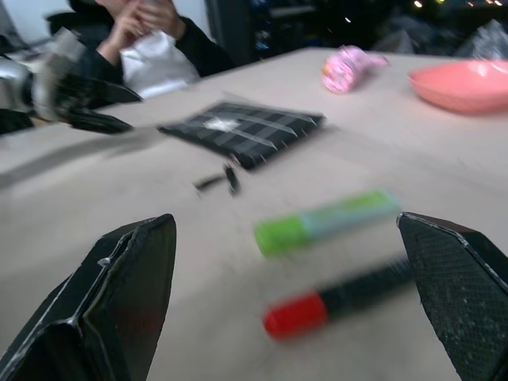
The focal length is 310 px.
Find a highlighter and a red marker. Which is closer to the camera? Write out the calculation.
Highlighter: pixel (321, 221), depth ~ 23.1 cm
Red marker: pixel (332, 302), depth ~ 17.4 cm
Depths: 17.4 < 23.1
Closer: red marker
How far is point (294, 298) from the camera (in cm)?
19.1
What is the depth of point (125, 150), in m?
0.449
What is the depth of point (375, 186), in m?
0.277
